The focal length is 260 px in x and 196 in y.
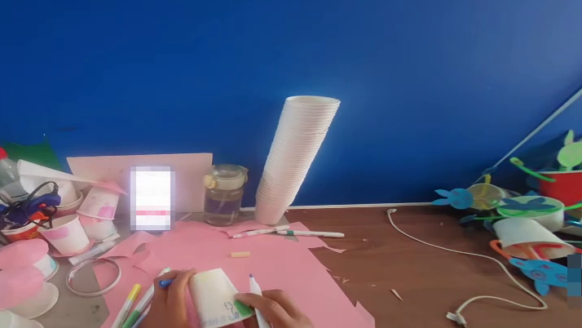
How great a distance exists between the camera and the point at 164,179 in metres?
0.436

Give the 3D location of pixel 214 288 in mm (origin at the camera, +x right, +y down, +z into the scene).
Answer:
(-76, 188, 269)

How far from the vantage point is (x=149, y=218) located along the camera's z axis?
1.357ft

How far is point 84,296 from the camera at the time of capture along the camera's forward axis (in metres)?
0.265

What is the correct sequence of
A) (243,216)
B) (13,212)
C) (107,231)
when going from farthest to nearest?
1. (243,216)
2. (107,231)
3. (13,212)

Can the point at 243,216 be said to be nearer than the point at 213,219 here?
No

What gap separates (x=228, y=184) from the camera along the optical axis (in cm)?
44.4

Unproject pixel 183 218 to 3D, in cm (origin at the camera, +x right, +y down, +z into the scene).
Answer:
(-20.7, 14.5, 49.4)

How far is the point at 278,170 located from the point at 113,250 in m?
0.334

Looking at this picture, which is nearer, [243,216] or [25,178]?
[25,178]

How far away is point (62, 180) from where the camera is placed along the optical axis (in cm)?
34.1

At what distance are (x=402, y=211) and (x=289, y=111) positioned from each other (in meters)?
0.425

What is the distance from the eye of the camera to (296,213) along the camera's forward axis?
1.964 ft

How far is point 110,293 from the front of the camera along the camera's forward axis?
28.2 centimetres

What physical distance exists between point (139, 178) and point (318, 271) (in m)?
0.365

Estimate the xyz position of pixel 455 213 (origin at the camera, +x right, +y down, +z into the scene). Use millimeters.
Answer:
(324, 150, 719)

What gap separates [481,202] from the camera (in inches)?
28.44

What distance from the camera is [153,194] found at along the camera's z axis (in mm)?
423

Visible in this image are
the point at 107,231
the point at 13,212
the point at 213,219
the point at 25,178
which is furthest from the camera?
the point at 213,219

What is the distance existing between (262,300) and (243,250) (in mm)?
183

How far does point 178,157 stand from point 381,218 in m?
0.458

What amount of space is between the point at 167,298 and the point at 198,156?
309mm

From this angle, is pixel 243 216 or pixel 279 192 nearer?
pixel 279 192
